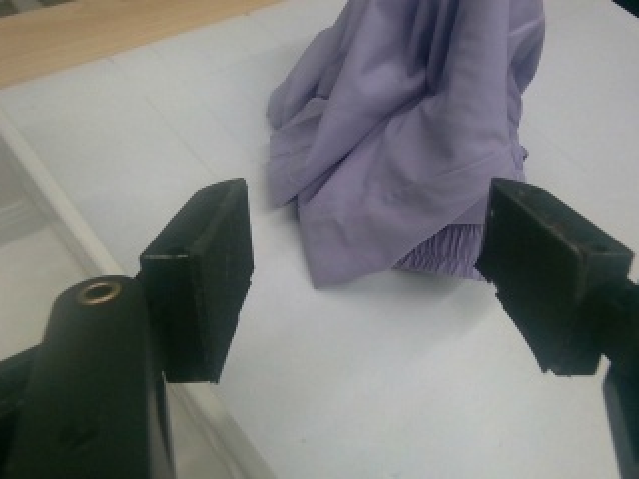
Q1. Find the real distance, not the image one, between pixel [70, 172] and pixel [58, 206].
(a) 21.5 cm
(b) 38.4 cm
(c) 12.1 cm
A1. (c)

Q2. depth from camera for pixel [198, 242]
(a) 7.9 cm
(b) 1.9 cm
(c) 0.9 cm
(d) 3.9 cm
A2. (a)

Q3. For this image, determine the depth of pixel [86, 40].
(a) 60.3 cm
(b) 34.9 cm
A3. (b)

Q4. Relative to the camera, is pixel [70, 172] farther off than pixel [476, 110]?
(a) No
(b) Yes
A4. (b)

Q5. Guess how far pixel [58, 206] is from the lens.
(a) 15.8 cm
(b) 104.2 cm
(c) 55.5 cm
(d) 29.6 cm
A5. (a)

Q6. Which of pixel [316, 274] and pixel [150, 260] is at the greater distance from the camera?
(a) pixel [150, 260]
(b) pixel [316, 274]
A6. (b)

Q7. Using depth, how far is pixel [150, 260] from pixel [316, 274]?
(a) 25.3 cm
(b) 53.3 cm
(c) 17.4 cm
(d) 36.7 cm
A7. (c)

